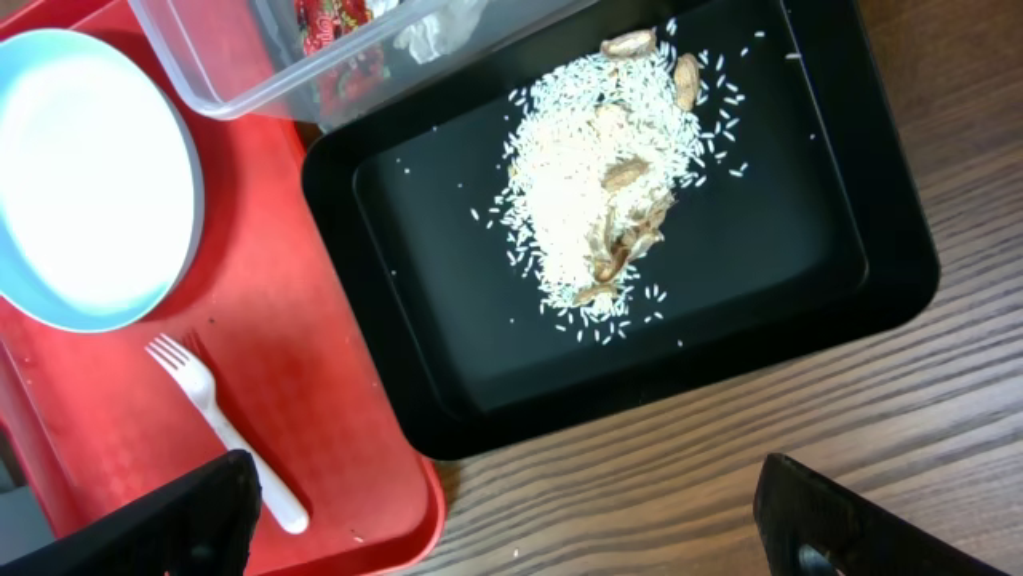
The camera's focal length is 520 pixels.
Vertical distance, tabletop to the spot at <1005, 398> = 0.0 cm
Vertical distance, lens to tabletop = 29.2 cm
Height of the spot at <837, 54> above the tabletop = 2.3 cm
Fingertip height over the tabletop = 20.5 cm
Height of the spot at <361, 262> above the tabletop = 1.8 cm
